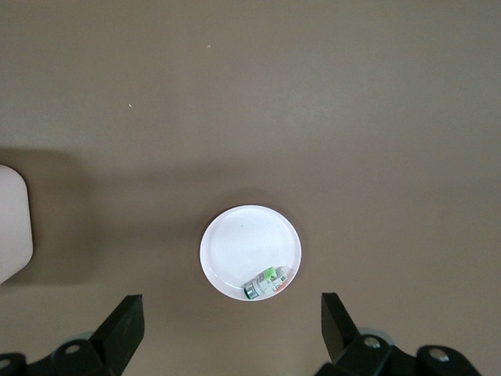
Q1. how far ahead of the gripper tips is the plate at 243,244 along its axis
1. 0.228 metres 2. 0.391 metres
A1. 2. 0.391 metres

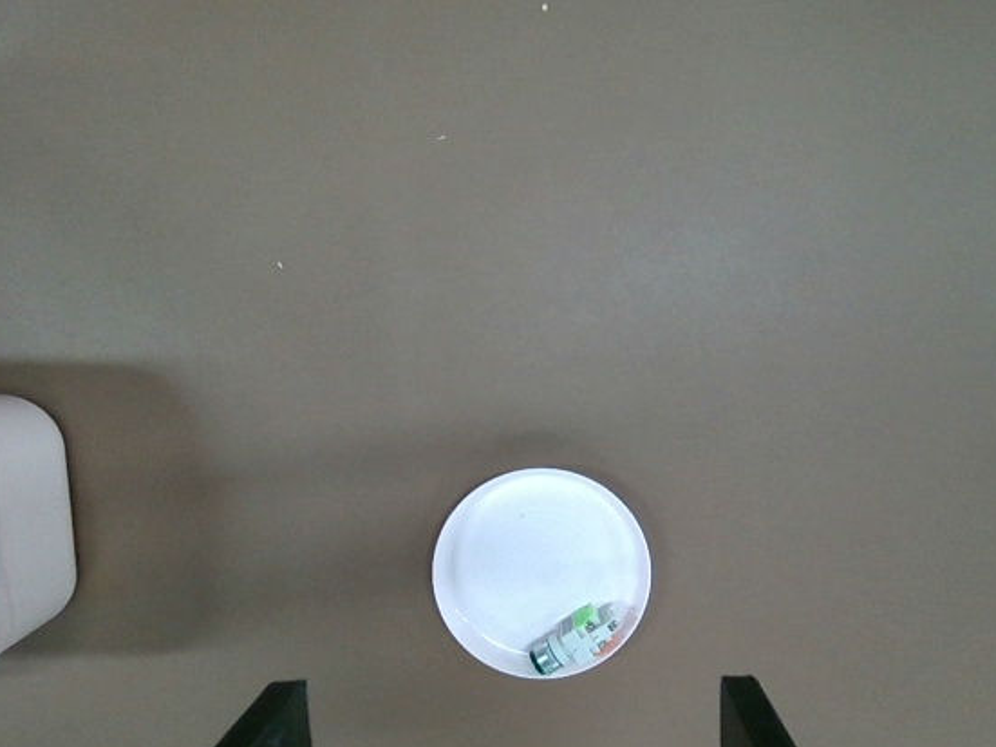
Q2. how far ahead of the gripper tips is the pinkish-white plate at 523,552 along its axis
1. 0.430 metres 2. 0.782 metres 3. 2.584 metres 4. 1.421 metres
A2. 1. 0.430 metres

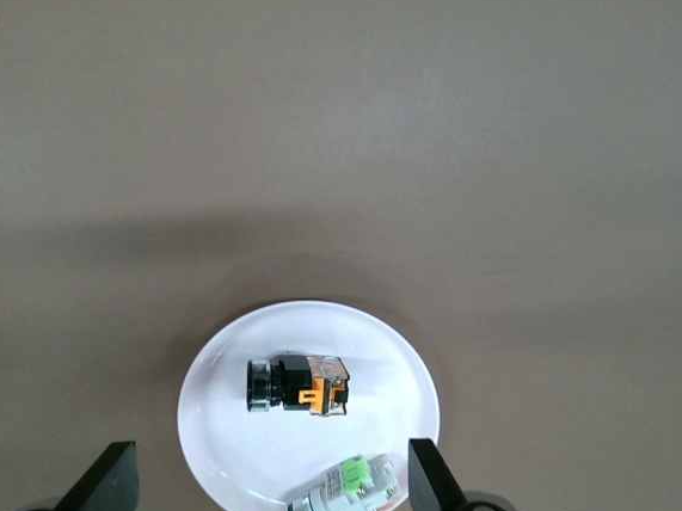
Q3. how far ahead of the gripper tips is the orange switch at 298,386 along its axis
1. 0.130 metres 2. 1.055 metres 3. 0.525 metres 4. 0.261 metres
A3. 1. 0.130 metres

